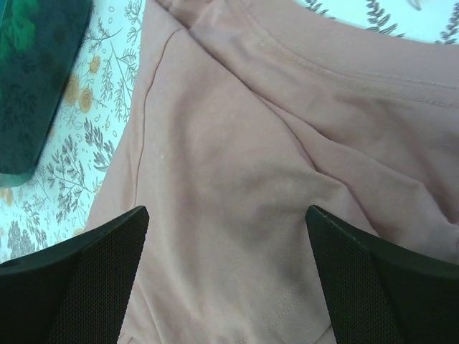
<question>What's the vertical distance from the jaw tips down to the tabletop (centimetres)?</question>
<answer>3.0 cm</answer>
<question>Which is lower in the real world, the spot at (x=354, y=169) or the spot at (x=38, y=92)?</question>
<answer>the spot at (x=354, y=169)</answer>
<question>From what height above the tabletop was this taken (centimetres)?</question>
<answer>15.0 cm</answer>
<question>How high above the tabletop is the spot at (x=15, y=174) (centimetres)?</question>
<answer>1.9 cm</answer>
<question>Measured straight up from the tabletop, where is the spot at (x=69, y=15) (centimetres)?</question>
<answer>1.7 cm</answer>
